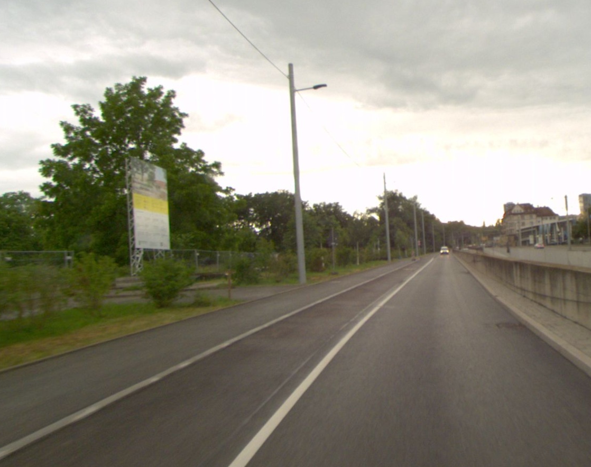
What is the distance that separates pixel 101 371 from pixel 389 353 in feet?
13.8

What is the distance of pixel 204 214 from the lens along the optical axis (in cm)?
3947

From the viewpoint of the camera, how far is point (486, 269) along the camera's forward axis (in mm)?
21716

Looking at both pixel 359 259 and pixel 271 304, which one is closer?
pixel 271 304

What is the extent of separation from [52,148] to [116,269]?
33.5 meters

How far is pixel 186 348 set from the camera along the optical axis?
9.02 metres

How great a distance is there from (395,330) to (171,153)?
3247cm

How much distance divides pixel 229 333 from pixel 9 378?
11.8 ft

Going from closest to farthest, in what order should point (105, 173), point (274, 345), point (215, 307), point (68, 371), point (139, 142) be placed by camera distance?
point (68, 371), point (274, 345), point (215, 307), point (139, 142), point (105, 173)

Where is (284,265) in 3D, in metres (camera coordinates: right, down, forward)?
(-0.23, 1.73, 26.20)

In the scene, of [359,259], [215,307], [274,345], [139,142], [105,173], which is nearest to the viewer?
[274,345]

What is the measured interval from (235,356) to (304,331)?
2.32m

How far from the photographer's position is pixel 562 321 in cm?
814

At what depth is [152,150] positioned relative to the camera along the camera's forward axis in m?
41.8

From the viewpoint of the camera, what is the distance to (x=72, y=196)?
44.6 m

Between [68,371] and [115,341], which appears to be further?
[115,341]

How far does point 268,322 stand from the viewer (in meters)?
11.6

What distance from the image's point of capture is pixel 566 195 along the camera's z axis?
54384mm

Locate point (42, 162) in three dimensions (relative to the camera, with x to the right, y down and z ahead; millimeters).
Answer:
(-16971, -4908, 39883)

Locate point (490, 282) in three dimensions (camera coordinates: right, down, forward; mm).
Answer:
(7870, 1969, 17907)

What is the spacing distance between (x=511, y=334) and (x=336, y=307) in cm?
642

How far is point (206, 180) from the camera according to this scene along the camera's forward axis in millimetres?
39111

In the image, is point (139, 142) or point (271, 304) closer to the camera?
point (271, 304)
